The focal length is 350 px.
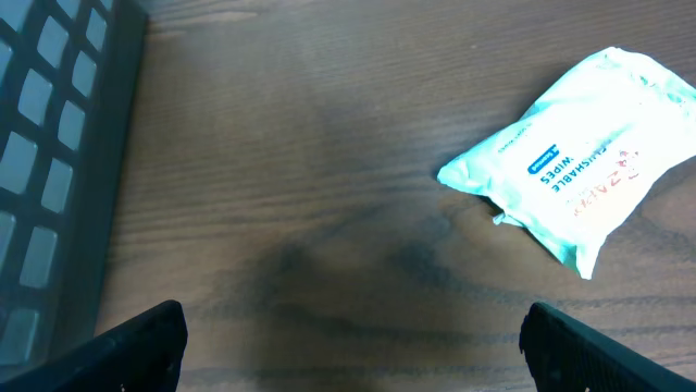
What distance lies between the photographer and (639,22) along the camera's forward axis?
0.742 ft

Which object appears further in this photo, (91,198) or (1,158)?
(91,198)

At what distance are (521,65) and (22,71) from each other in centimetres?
27.0

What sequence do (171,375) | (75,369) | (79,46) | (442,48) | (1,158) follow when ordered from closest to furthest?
(75,369), (171,375), (1,158), (79,46), (442,48)

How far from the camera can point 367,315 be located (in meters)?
0.181

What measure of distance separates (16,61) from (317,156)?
14.8 cm

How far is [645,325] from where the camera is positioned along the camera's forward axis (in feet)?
0.534

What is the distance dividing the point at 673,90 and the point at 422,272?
147 millimetres

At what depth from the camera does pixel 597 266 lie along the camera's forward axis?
0.574 ft

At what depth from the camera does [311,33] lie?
0.856ft

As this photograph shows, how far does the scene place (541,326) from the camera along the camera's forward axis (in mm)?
83

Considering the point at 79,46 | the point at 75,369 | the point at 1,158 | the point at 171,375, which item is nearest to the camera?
the point at 75,369

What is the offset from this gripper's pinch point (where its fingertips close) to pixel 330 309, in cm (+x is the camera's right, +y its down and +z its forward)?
(-0.9, 2.6, 9.0)

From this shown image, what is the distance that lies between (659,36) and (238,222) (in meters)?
0.286

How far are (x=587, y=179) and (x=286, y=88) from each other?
0.611 ft

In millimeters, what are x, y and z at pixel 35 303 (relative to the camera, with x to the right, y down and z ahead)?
(-143, 48, 159)

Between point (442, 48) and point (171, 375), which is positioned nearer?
point (171, 375)

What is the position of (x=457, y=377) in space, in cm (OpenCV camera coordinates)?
(5.1, 8.5, 16.5)

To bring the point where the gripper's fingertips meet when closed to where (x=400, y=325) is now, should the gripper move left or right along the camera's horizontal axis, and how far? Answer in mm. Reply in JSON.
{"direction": "right", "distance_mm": 27}

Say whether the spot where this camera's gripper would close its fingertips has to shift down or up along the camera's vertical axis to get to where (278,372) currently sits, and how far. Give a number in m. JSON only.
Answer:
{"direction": "down", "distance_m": 0.055}

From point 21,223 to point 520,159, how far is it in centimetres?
22.8

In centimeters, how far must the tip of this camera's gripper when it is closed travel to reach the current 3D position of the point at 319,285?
9.7

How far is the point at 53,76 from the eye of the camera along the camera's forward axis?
0.584ft

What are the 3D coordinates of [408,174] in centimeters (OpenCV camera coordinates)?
(3.4, -1.3, 20.8)

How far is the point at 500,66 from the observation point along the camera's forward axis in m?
0.228

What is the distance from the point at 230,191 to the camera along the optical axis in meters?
0.219

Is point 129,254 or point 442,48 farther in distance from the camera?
point 442,48
